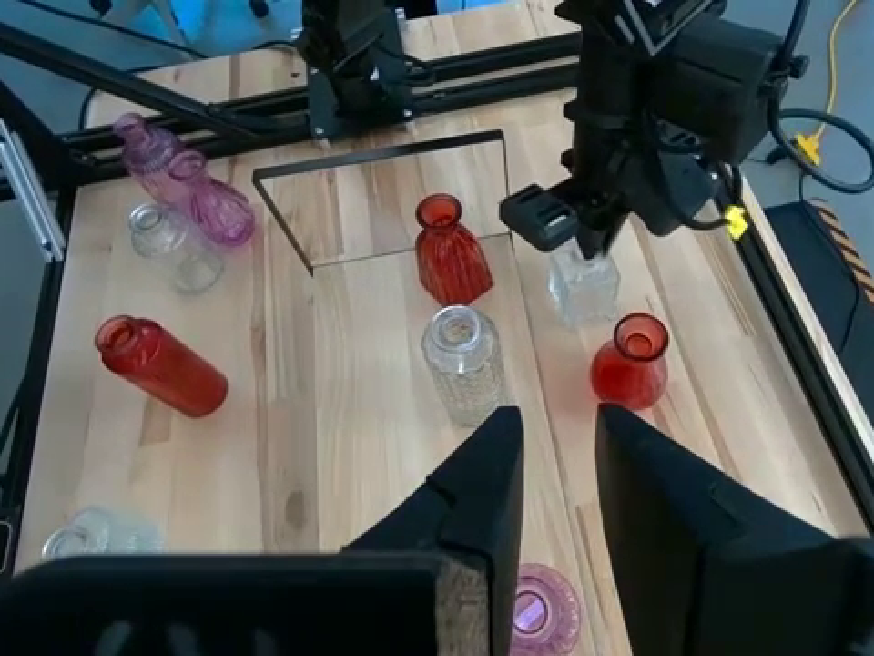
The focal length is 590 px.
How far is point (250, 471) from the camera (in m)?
0.541
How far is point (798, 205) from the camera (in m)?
1.651
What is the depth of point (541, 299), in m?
0.604
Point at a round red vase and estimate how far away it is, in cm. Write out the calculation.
Location: (146, 354)
Edges: (145, 391), (176, 340)
Apparent span = √((176 - 145)² + (391 - 340)²) = 60 px
Real span ≈ 5.0 cm
Depth = focal length · real span / apparent span = 590 · 5.0 / 60 = 49.2 cm
